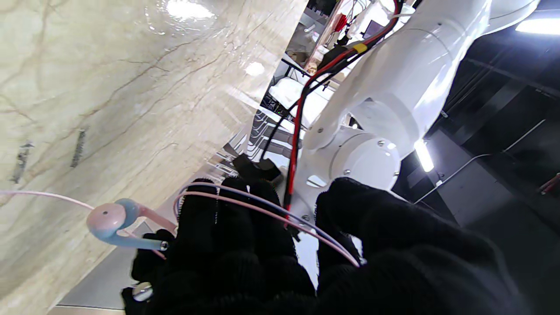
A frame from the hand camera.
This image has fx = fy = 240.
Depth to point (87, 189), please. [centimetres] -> The depth is 30 cm.
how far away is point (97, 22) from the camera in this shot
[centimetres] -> I'd estimate 20 cm.
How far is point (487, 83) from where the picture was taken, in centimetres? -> Roughly 360 cm from the viewpoint.
